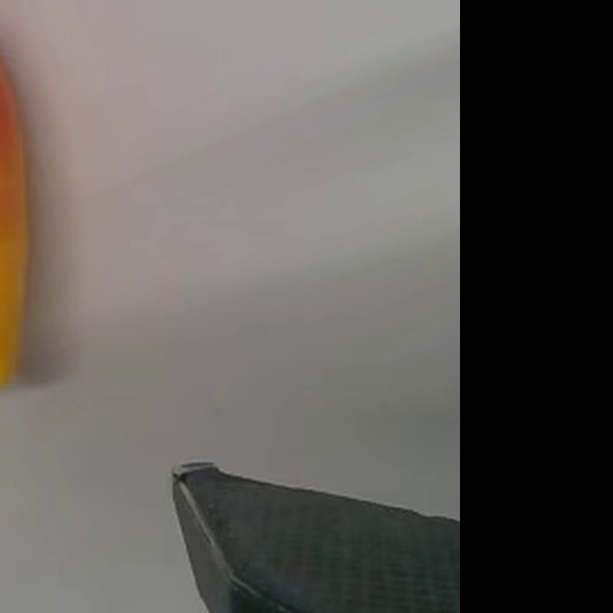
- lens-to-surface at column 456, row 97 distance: 215 mm.
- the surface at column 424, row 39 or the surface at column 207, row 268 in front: The surface at column 424, row 39.
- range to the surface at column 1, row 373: 235 mm.
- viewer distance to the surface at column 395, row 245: 228 mm.
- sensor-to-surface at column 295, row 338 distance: 243 mm.
